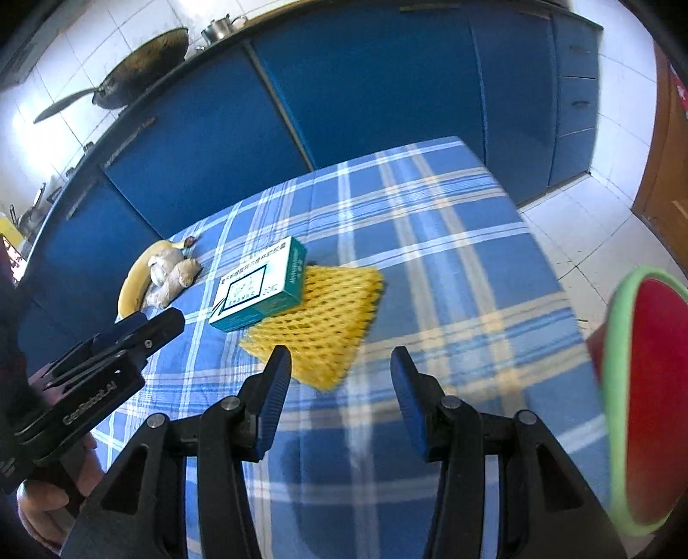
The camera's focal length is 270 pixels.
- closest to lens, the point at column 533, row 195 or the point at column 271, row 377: The point at column 271, row 377.
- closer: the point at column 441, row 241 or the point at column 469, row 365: The point at column 469, row 365.
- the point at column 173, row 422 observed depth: 6.9 cm.
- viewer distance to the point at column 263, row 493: 12.2 cm.
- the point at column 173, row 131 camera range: 35.7 cm.
